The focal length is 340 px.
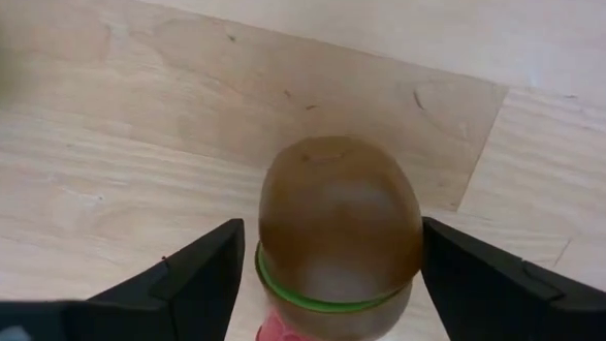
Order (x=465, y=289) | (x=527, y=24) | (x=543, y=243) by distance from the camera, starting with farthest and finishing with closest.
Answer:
1. (x=543, y=243)
2. (x=527, y=24)
3. (x=465, y=289)

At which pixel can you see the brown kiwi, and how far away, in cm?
[339,194], 8.3 cm

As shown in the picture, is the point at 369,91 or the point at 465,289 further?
the point at 369,91

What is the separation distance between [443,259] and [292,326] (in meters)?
0.047

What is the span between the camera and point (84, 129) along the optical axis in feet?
0.397

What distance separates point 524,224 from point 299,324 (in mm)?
95

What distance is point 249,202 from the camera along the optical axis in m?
0.129

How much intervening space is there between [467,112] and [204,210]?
0.335ft

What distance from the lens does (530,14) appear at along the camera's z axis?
0.337 feet

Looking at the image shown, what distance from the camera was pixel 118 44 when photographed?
11.0 centimetres

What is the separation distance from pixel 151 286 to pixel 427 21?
0.105 meters

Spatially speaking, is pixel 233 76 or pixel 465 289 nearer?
pixel 465 289

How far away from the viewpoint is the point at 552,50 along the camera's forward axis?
10.6cm

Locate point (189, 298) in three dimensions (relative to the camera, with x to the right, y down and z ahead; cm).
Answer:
(-2.2, 2.5, 6.4)

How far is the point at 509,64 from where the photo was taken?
0.354 ft

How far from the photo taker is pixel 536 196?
124mm

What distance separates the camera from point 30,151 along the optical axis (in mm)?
125

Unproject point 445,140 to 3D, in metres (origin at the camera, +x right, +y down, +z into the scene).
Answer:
(0.050, -0.011, 0.117)
